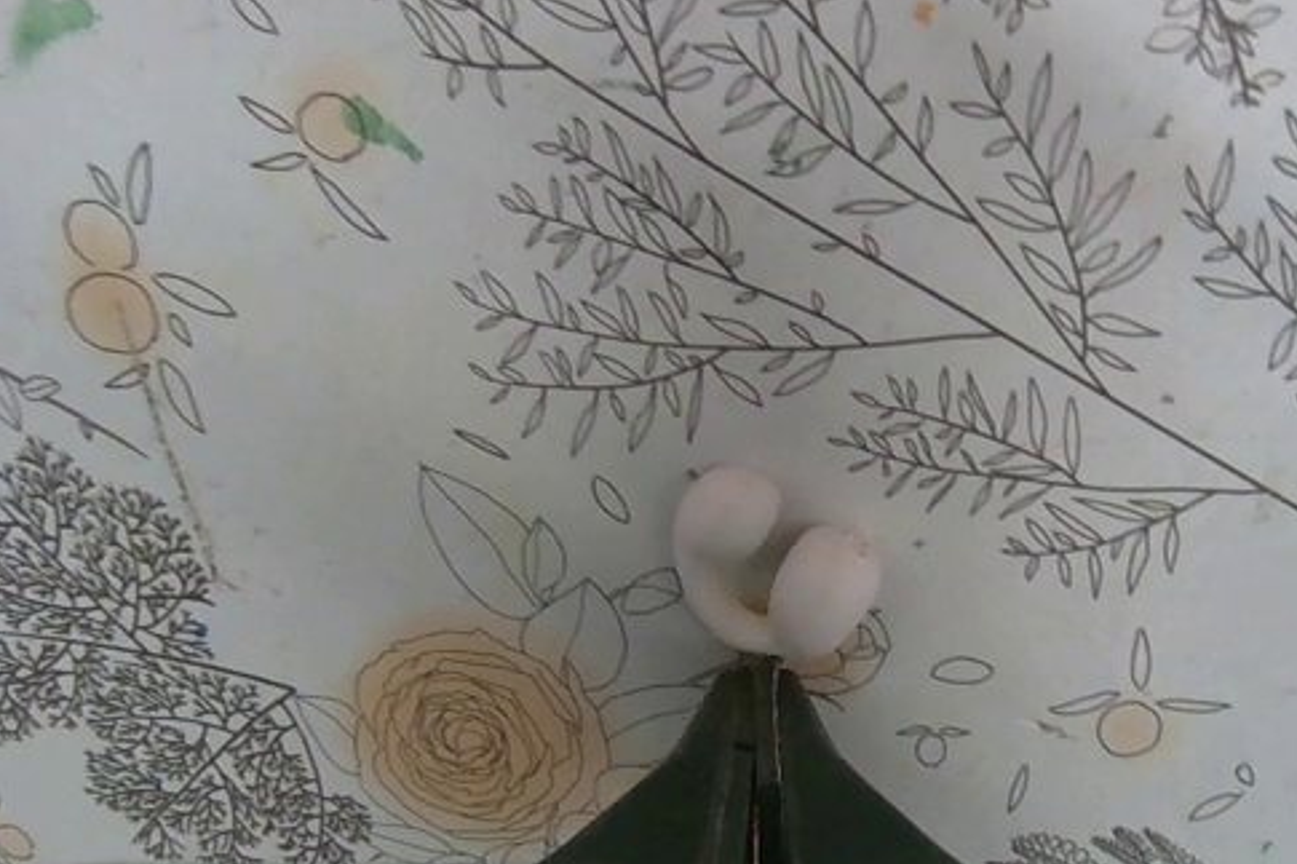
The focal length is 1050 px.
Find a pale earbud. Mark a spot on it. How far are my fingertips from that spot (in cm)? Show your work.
Where the fingertips would meet: at (758, 692), depth: about 14.9 cm
Pale earbud: at (824, 592), depth: about 13.9 cm
Ahead = object depth - fingertip depth = 13.9 - 14.9 = -1.0 cm
Right of the fingertips: about 0.9 cm
Down from the fingertips: about -1.4 cm
Total distance = sqrt(ahead^2 + right^2 + down^2) = sqrt((-1.0)^2 + 0.9^2 + (-1.4)^2) = 1.9 cm
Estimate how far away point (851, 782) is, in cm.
10.0
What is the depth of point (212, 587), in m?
0.156
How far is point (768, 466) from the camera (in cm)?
13.9
